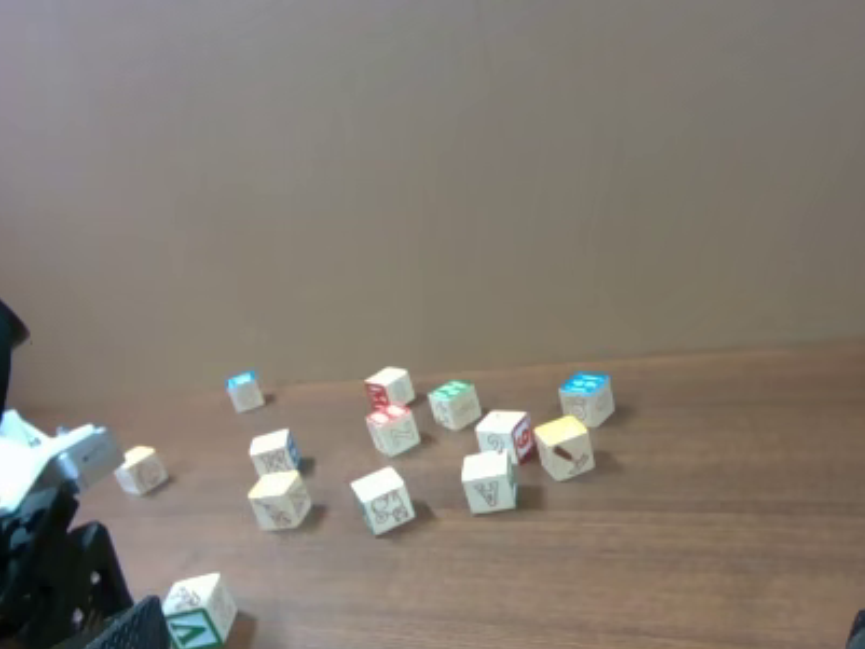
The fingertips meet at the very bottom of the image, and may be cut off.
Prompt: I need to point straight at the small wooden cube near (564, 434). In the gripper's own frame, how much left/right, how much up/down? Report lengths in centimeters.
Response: right by 3.6 centimetres, down by 15.4 centimetres

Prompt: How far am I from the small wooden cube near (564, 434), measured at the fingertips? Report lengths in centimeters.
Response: roughly 37.8 centimetres

